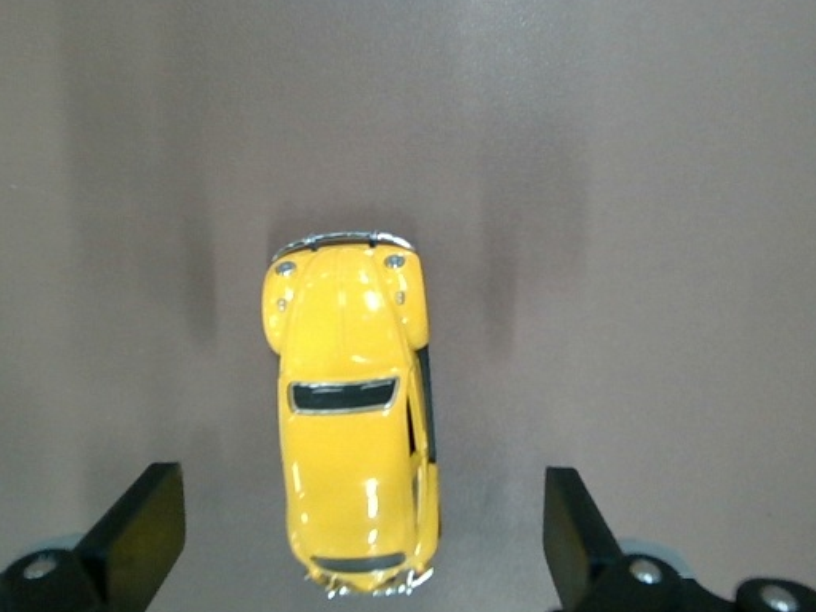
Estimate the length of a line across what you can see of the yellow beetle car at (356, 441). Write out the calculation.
Real size ≈ 10.3 cm
Endpoints: (337, 232), (370, 593)
Size in pixels = √((370 − 337)² + (593 − 232)²) = 363 px
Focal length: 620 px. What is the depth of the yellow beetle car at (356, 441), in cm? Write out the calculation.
Distance from the camera = focal length × real size / size in pixels = 620 × 10.3 / 363 = 17.6 cm
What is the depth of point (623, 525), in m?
0.197
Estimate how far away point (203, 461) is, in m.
0.195
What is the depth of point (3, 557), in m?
0.200
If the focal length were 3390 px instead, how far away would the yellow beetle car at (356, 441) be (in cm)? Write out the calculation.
Distance from the camera = focal length × real size / size in pixels = 3390 × 10.3 / 363 = 96.2 cm
